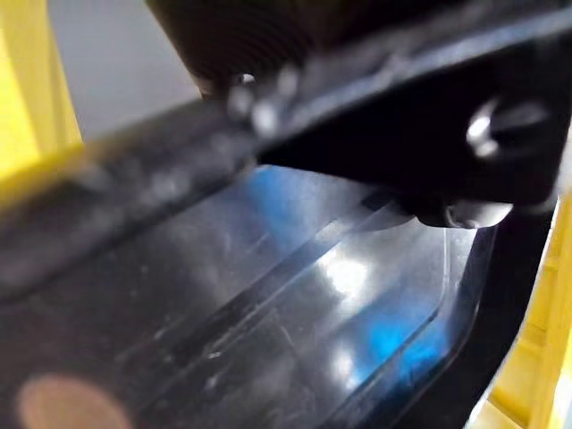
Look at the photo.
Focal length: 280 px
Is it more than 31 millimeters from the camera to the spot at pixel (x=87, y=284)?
Yes
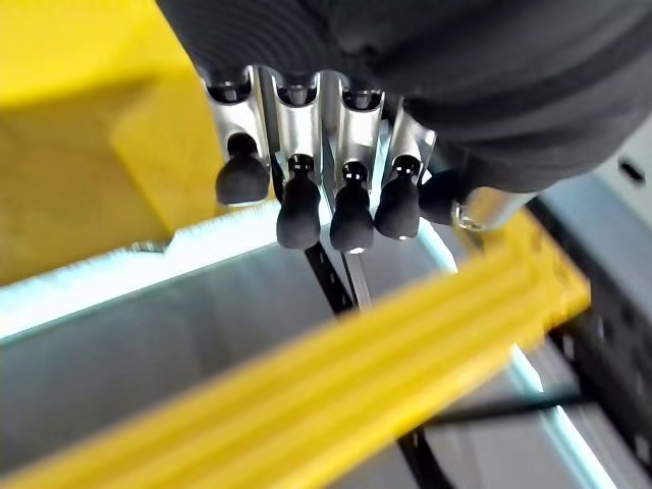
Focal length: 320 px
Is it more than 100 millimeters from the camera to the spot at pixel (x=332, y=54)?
No
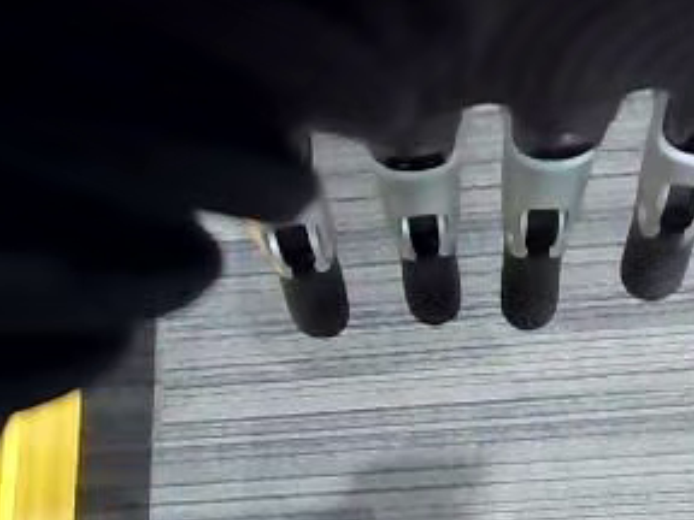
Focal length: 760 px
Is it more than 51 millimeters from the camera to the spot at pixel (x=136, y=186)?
Yes
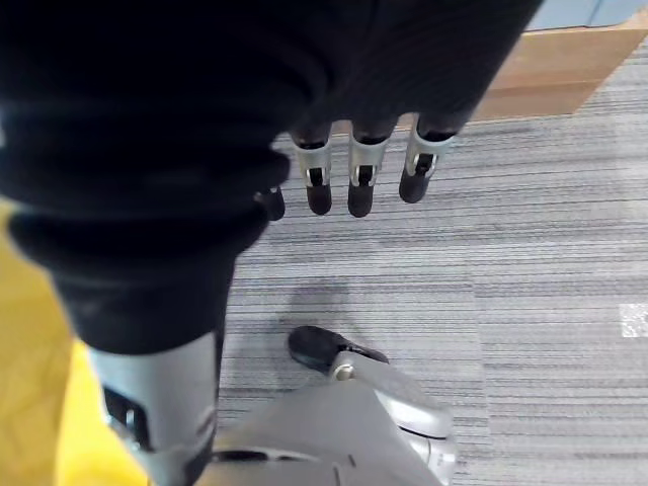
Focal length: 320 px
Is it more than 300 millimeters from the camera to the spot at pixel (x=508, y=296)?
Yes
